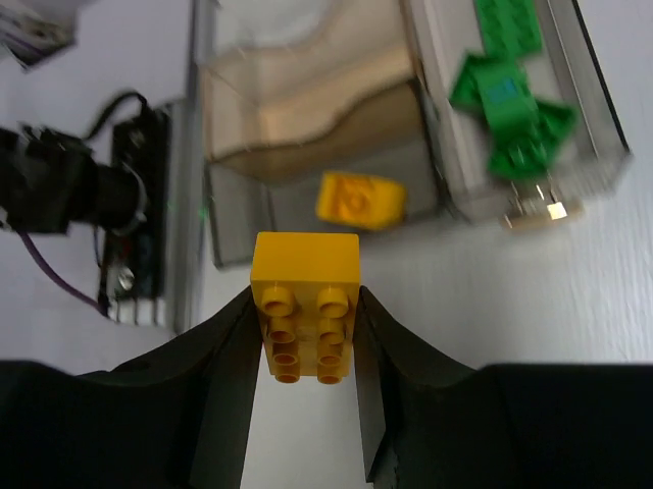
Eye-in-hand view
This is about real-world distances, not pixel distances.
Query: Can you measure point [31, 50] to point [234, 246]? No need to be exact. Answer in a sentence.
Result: A string stretched from point [31, 50] to point [234, 246] would measure 57 cm.
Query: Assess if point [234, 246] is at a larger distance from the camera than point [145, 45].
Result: No
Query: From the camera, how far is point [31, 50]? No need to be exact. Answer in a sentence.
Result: The z-distance from the camera to point [31, 50] is 59 cm.
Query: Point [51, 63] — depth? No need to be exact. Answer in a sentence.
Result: Along the camera's viewing axis, point [51, 63] is 58 cm out.
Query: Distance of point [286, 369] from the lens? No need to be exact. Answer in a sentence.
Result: Point [286, 369] has a depth from the camera of 16 cm.
